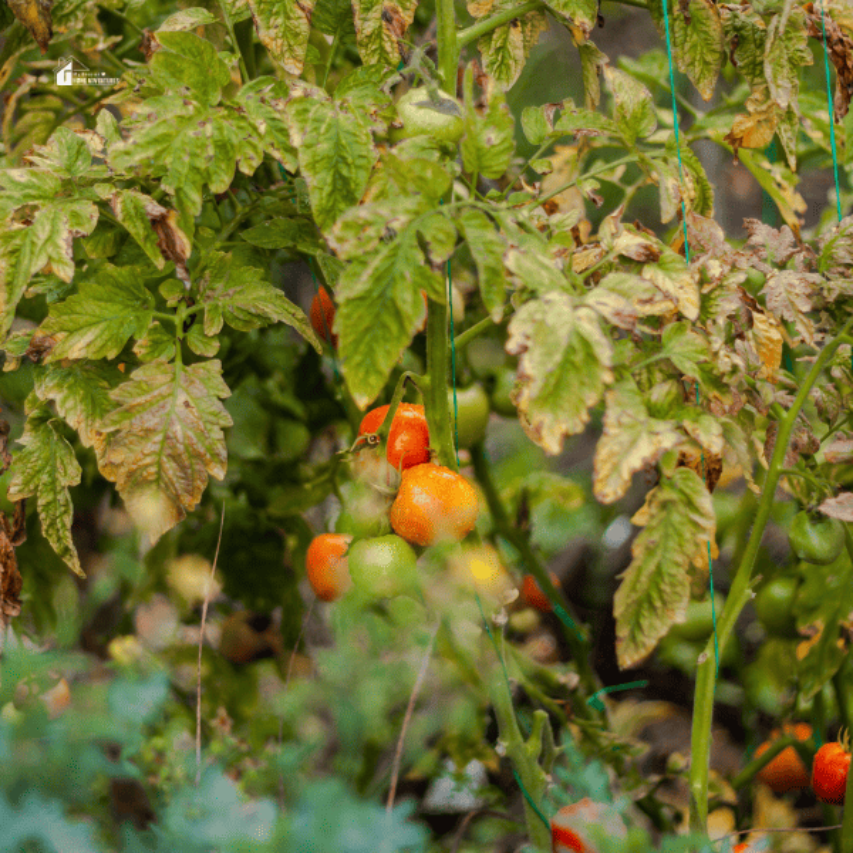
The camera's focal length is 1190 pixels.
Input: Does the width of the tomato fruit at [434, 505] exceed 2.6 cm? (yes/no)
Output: Yes.
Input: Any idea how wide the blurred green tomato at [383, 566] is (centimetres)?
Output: ~4.5 cm.
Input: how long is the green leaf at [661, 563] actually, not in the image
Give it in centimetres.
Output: ~12.6 cm.
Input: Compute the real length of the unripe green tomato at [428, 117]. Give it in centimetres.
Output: ~4.1 cm.
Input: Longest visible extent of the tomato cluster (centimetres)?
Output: ~13.4 cm.
